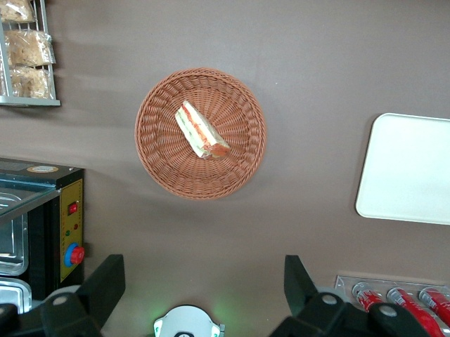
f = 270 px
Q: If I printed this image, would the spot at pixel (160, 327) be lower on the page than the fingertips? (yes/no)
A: Yes
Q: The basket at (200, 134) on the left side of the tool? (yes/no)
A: Yes
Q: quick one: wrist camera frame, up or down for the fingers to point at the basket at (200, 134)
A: up
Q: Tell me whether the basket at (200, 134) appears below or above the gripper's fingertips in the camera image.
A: Above
